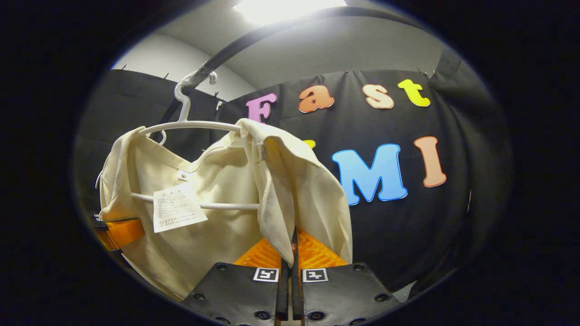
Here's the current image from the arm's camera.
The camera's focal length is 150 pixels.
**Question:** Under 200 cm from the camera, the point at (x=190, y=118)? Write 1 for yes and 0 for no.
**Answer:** 1

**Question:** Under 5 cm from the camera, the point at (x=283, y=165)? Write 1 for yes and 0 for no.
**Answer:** 0

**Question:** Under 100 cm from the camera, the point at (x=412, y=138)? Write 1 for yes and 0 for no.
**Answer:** 1

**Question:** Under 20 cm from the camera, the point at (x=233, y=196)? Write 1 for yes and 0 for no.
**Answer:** 1

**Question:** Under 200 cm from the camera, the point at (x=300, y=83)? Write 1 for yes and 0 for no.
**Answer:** 1

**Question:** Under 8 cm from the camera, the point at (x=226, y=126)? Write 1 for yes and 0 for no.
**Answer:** 0

